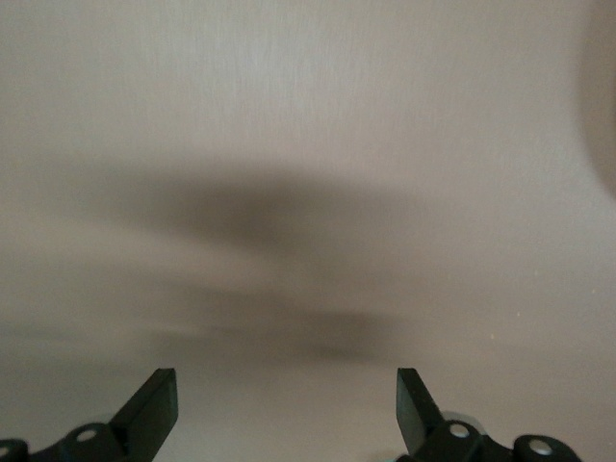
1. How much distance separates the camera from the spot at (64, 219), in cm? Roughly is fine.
18
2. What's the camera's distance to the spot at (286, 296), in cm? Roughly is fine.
21
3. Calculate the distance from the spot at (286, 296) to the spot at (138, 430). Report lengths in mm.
102
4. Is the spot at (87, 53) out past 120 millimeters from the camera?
yep
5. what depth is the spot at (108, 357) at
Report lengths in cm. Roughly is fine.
20
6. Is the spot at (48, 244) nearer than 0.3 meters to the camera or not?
yep
